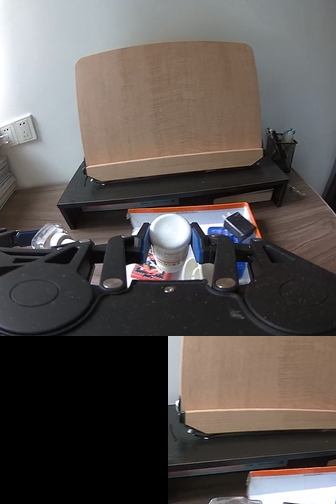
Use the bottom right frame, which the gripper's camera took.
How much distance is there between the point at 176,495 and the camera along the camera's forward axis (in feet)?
1.024

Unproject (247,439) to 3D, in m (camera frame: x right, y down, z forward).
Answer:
(-0.007, 0.030, 0.343)

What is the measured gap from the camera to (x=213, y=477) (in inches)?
14.25

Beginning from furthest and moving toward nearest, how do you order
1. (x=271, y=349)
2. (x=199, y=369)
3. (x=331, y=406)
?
(x=331, y=406)
(x=271, y=349)
(x=199, y=369)

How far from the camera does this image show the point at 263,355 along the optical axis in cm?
34.2

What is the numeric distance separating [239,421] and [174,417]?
12.5 cm

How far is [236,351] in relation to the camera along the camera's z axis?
32.6cm

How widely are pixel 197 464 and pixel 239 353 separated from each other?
17.5cm

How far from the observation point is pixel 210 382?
0.322 m

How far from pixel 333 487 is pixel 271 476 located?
135 mm

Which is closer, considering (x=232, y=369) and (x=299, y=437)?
(x=232, y=369)

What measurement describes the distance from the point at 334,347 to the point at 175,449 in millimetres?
329

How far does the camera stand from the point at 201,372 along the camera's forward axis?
31.5cm

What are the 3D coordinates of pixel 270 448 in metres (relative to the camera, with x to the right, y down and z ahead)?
(0.028, 0.043, 0.330)

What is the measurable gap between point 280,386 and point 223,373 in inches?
3.84

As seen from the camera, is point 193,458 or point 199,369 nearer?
point 193,458

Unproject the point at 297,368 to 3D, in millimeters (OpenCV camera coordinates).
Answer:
(76, -90, 366)

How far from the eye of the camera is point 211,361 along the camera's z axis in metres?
0.317

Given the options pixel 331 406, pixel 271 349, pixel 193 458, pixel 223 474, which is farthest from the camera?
pixel 331 406

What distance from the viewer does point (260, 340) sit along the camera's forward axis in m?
0.334

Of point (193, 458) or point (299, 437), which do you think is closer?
point (193, 458)

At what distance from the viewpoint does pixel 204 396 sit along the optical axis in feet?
1.064

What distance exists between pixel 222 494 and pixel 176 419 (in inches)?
5.99
